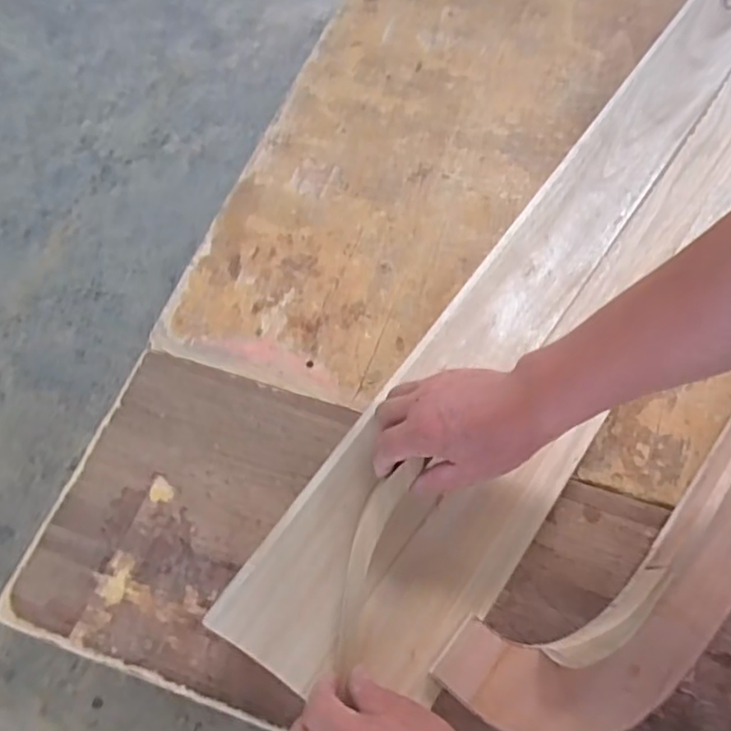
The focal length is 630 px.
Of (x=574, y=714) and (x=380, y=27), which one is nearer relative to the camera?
(x=574, y=714)

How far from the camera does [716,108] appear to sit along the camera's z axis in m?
0.70

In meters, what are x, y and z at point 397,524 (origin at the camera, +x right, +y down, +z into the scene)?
(0.028, 0.130, 0.523)

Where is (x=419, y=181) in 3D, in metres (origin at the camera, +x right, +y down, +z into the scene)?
(0.066, -0.223, 0.741)

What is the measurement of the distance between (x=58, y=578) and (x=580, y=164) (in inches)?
25.15

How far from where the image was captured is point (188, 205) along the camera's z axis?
1772 mm

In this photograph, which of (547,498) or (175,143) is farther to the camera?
(175,143)

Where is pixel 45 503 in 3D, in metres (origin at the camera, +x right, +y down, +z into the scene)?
(-0.671, 0.288, 1.402)

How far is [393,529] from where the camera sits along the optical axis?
20.53 inches

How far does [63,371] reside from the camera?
1.55 metres

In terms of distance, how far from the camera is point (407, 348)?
648 mm

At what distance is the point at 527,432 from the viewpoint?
429 millimetres

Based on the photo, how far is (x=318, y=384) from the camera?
2.104ft

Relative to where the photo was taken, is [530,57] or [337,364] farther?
[530,57]

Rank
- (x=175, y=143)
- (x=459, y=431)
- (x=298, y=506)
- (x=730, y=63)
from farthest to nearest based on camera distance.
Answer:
(x=175, y=143) → (x=730, y=63) → (x=298, y=506) → (x=459, y=431)

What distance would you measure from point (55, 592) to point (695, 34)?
92.2 centimetres

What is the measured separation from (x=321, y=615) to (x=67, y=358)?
128.0 centimetres

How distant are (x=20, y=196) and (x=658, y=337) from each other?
6.367 feet

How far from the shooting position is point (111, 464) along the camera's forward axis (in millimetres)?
632

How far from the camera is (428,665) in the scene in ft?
1.58

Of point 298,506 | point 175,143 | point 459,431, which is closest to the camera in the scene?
point 459,431

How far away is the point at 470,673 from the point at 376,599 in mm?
89

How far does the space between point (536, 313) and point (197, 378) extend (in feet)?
1.14
